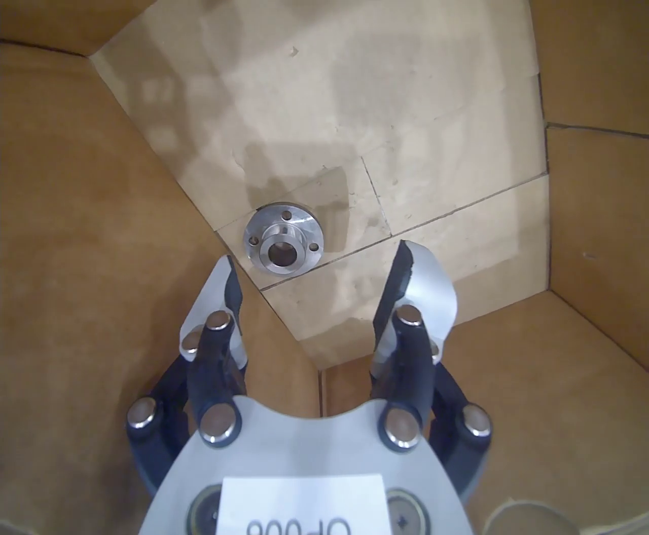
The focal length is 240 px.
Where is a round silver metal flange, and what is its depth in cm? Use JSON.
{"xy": [283, 239], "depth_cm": 15.8}
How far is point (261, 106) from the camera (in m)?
0.13
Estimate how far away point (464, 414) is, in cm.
6.6
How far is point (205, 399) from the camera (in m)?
0.06
